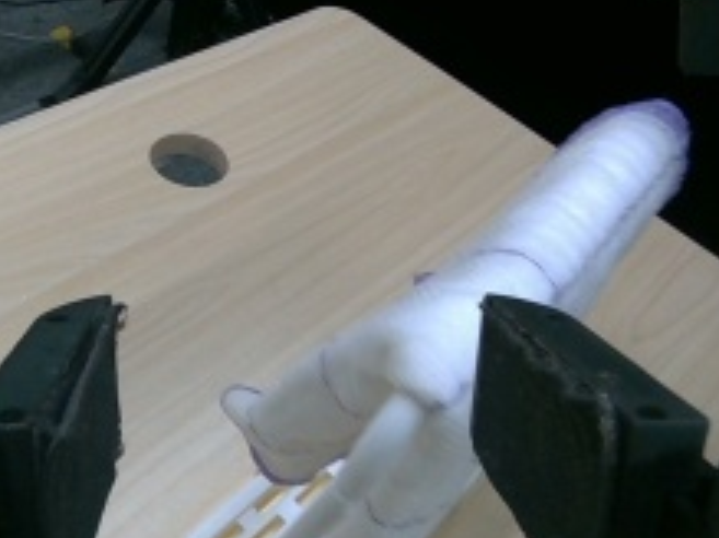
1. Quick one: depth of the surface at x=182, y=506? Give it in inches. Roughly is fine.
11 in.
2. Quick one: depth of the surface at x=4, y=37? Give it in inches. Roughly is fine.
56 in.
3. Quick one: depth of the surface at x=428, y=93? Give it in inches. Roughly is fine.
22 in.
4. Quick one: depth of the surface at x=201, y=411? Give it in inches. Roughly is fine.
13 in.
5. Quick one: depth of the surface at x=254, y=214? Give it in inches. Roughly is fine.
16 in.
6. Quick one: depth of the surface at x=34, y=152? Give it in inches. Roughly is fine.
15 in.
